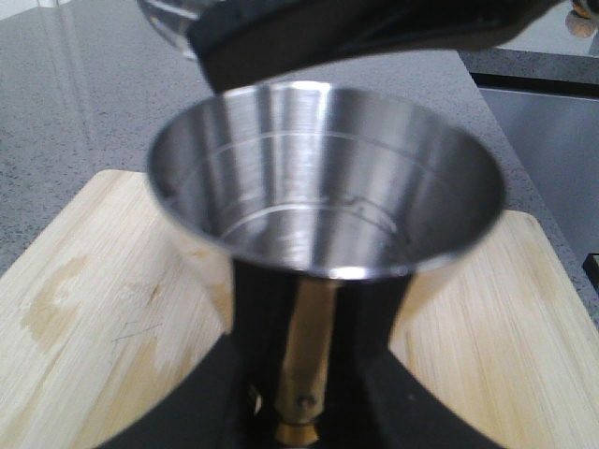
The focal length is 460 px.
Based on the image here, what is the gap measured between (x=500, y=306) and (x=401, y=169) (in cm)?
16.2

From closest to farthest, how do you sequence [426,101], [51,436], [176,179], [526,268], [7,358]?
[176,179], [51,436], [7,358], [526,268], [426,101]

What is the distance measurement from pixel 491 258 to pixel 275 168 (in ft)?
0.643

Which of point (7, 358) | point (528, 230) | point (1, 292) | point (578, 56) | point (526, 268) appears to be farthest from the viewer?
point (578, 56)

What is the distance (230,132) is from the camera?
0.081 meters

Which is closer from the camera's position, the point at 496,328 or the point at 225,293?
the point at 225,293

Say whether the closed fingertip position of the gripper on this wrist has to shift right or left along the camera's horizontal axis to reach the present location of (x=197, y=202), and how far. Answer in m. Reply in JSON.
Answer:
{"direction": "left", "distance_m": 0.017}

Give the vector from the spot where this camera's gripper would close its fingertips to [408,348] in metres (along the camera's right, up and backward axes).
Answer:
(0.046, -0.027, -0.080)

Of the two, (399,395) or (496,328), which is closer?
(399,395)

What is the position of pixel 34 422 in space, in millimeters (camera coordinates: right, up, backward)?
(-92, -75, -161)

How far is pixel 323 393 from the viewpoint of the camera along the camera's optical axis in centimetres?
7.3

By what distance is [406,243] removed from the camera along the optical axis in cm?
9.1

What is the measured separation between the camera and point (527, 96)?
712 millimetres

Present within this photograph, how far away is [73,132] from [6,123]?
58mm

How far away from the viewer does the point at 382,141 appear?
8.7 centimetres

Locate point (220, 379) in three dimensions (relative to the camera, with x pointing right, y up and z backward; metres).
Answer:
(-0.013, -0.029, -0.077)

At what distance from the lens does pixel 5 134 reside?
0.368 metres

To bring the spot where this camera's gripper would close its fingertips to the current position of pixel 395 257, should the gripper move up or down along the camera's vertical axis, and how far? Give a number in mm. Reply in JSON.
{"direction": "up", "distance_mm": 23}

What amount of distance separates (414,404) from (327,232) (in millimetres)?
35

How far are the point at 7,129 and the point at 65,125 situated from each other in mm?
43

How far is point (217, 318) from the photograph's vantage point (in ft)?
0.667

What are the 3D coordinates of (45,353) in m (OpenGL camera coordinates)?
(-0.101, -0.058, -0.184)

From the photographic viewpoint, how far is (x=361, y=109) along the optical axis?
8.6 centimetres

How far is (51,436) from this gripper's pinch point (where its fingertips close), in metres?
0.103

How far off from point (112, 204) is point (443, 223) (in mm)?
230

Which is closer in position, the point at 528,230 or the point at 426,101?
the point at 528,230

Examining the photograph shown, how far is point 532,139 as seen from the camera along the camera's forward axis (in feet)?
2.442
